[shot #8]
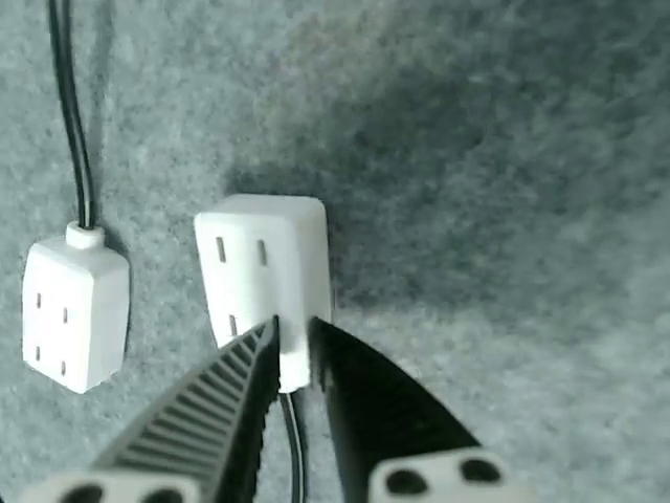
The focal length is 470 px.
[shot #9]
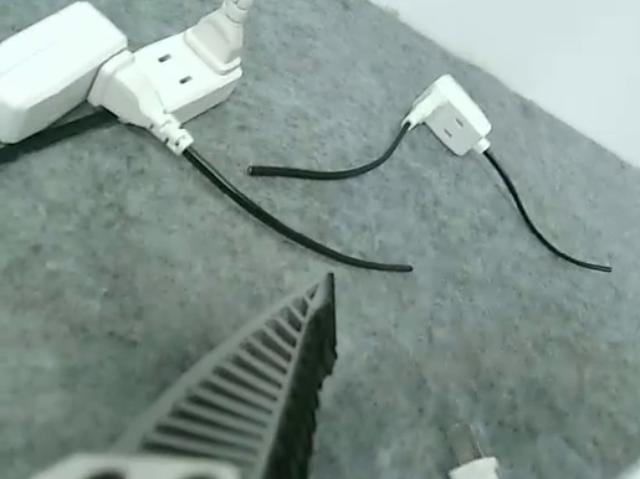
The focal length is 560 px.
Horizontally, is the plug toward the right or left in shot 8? left
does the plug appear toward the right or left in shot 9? right
